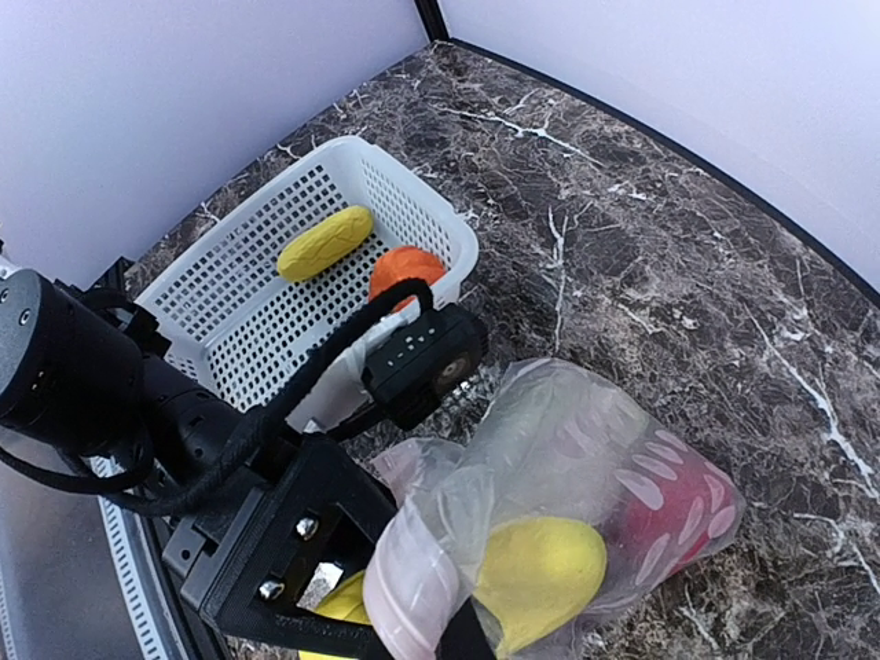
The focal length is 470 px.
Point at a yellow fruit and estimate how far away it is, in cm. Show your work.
Pixel: (334, 237)
Endpoints: (279, 274), (370, 214)
Apparent size = sqrt((370 - 279)^2 + (274 - 214)^2) = 109 px
Real size: about 12.0 cm
Depth = focal length * real size / apparent size = 470 * 12.0 / 109 = 51.7 cm
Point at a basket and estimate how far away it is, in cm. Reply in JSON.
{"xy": [242, 326], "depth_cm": 53.5}
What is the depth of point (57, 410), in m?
0.12
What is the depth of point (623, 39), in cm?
44.8
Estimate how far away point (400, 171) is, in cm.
42.5
